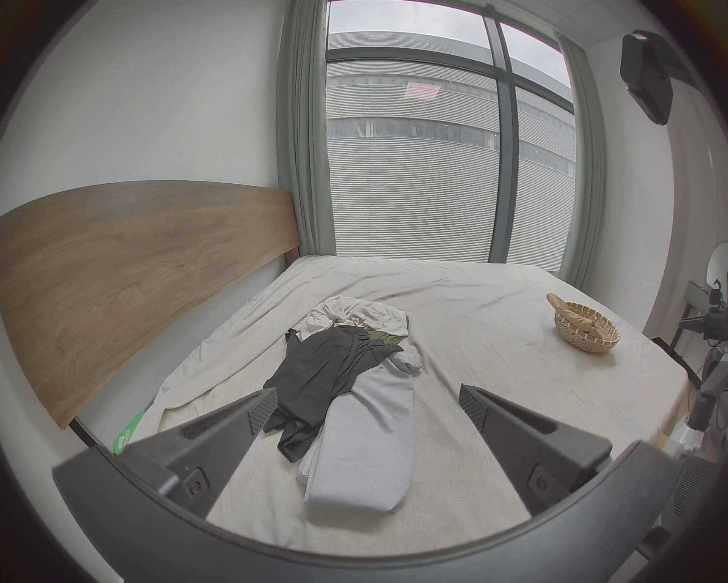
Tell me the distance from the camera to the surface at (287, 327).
around 594 millimeters
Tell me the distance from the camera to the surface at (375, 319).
around 604 millimeters
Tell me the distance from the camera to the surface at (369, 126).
around 1167 millimeters
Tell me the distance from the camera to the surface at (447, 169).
around 1254 millimeters
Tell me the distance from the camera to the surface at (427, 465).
around 246 millimeters
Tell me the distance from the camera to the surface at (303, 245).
around 1397 millimeters
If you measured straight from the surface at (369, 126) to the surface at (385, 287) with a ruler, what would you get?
around 1213 millimeters
